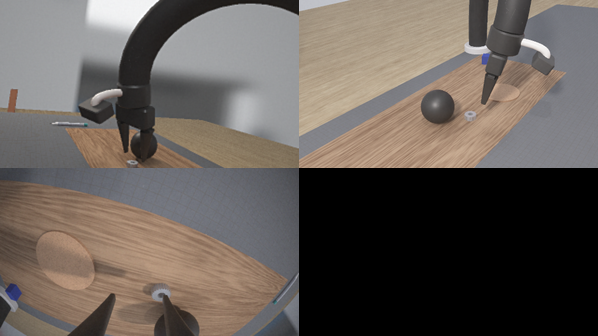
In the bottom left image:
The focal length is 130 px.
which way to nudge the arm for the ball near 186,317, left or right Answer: right
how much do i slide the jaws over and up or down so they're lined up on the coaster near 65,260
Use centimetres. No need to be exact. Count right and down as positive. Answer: -9, -3
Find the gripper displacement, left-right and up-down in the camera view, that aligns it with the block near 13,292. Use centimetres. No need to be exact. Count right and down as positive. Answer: -27, 4
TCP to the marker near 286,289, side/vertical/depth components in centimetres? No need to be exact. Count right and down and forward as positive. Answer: 42, 9, 8
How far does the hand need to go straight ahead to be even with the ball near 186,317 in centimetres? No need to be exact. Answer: 2
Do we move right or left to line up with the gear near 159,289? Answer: right
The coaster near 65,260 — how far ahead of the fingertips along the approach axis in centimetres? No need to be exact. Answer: 2
